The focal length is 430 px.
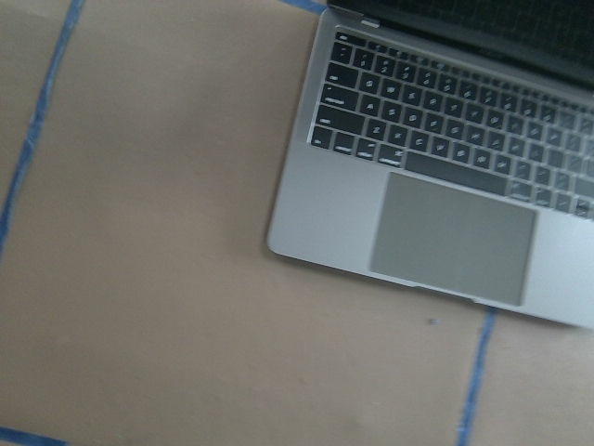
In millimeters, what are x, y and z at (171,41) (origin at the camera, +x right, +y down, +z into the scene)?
(-104, -152, 357)

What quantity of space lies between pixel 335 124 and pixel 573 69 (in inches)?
8.88

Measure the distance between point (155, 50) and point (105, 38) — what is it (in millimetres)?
41

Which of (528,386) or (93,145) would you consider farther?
(528,386)

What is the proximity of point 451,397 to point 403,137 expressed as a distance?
22.3cm

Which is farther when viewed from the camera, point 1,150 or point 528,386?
point 528,386

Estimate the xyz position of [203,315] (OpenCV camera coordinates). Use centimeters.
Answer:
(-7.5, 7.2, 34.6)

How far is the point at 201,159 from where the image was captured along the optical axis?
35.4cm

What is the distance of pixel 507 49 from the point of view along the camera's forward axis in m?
0.382

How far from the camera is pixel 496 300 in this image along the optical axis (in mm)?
368

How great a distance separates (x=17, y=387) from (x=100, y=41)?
11.02 inches

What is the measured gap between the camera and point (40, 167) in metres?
0.340

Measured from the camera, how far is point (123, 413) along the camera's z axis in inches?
13.16

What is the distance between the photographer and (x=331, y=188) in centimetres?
35.8

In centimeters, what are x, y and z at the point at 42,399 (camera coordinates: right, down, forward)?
(-19.5, 13.3, 32.9)

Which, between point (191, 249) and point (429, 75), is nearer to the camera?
point (191, 249)

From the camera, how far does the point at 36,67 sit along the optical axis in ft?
1.128

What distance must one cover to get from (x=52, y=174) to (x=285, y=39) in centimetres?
21.9

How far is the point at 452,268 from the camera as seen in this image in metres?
0.366

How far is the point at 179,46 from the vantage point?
14.08 inches

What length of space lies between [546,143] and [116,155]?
367 mm
